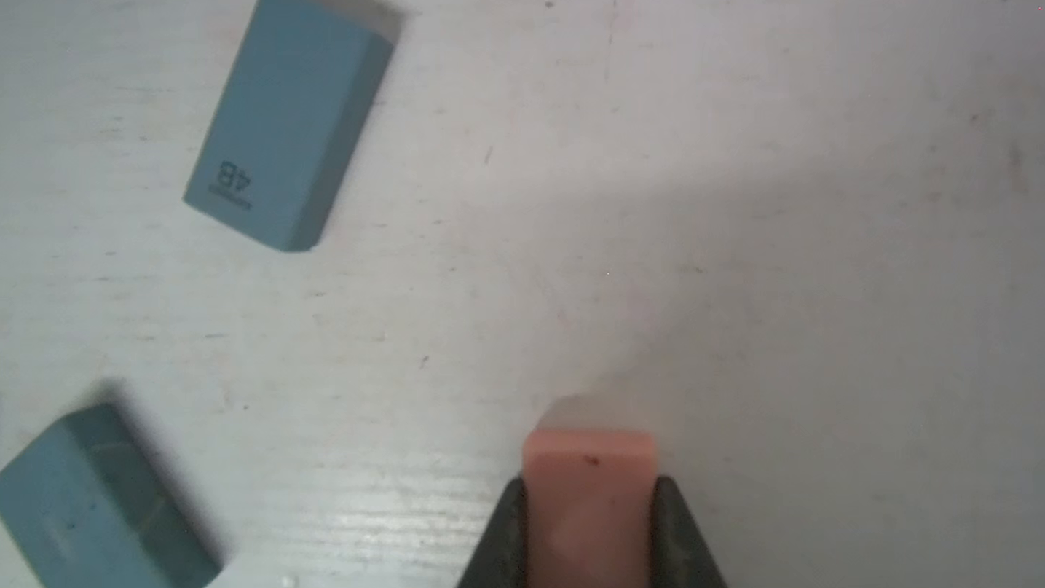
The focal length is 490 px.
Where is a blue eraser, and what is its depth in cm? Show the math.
Position in the image: (310, 63)
Edge pixels: (244, 233), (330, 11)
Apparent size = √((330 − 244)² + (233 − 11)²) = 238 px
True size ≈ 3.9 cm
Distance from the camera = focal length × true size ÷ apparent size = 490 × 3.9 ÷ 238 = 8.0 cm
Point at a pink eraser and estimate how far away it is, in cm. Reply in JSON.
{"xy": [587, 470], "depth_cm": 8.2}
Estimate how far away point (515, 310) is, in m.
0.089
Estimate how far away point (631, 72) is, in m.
0.086
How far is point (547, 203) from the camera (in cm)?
8.8
